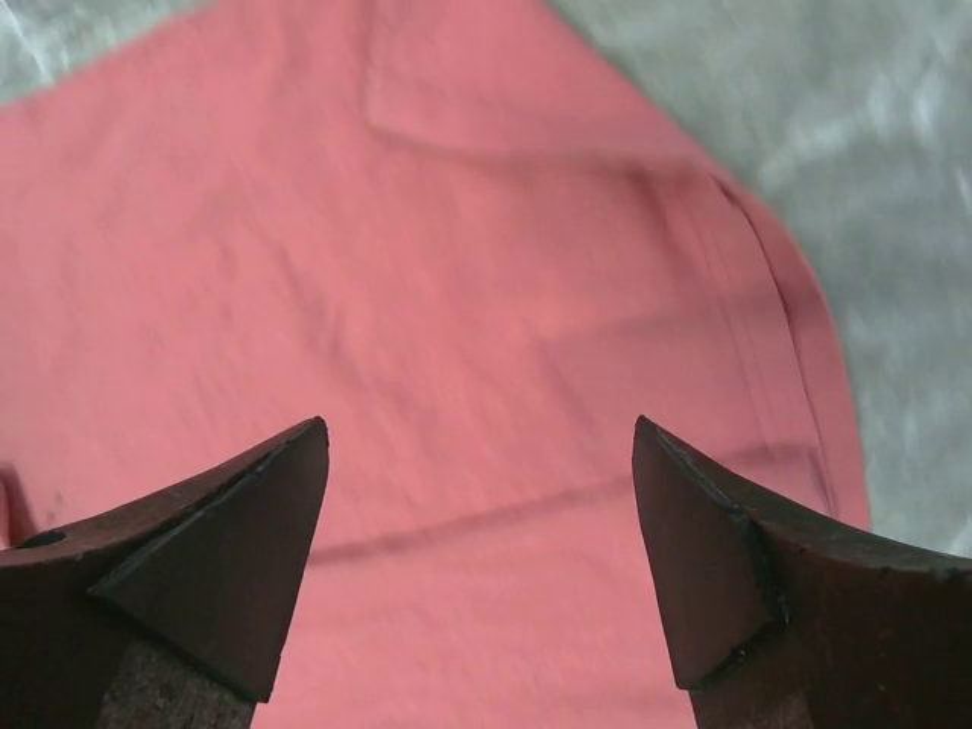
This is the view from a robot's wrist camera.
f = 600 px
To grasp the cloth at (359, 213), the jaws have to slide left.
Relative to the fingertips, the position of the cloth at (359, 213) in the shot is higher.
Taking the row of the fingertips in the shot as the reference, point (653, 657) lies below it.
